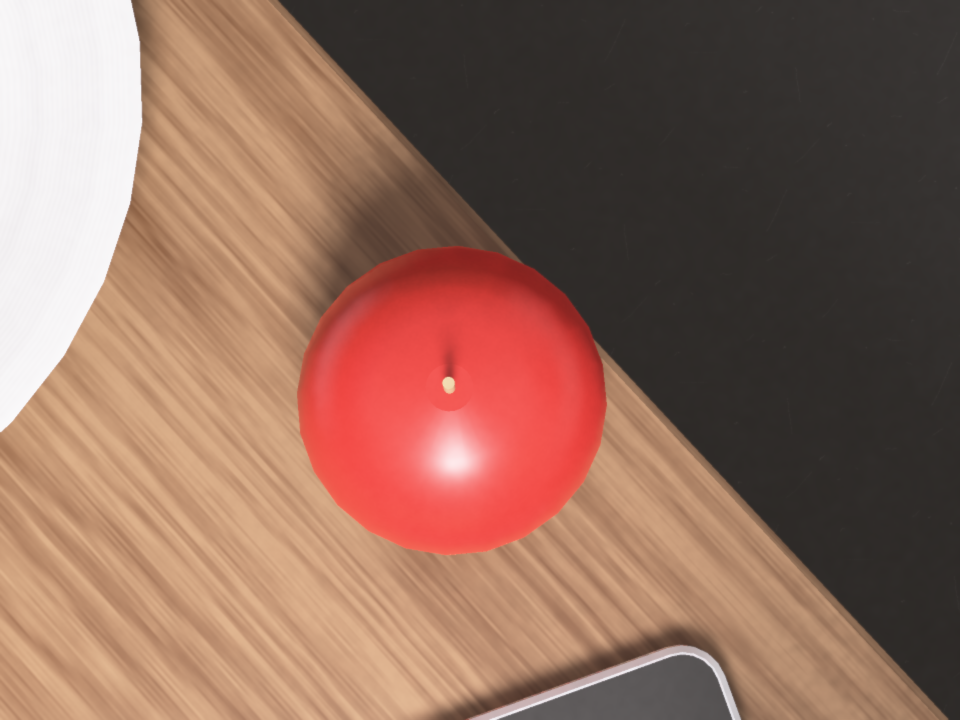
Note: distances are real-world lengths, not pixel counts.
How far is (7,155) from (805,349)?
98.0 cm

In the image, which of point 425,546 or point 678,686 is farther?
point 678,686

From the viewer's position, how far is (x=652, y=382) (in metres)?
1.377

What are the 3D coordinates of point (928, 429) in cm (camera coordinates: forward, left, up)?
(137.3, -32.4, -5.0)

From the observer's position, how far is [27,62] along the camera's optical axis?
1.528ft

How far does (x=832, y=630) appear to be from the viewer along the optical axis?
0.461 metres

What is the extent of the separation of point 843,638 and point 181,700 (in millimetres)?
161

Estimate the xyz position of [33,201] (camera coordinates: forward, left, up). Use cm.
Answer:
(46.0, 10.8, 3.8)

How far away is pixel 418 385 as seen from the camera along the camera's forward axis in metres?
0.403

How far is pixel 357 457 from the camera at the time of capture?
0.409 metres

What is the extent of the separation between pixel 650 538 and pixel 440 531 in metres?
0.071

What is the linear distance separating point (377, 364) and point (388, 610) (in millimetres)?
82

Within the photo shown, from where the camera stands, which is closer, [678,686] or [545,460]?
[545,460]

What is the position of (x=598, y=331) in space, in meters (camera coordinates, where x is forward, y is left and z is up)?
(1.381, -0.086, 0.021)

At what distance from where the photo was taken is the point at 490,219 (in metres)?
1.390

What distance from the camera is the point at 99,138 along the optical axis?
45.4cm

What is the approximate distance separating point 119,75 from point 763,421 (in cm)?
97.2

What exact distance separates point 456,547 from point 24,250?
0.426 feet

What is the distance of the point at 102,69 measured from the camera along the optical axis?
1.495 ft

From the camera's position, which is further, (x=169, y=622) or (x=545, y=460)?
(x=169, y=622)

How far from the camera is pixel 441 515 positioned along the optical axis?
410 mm
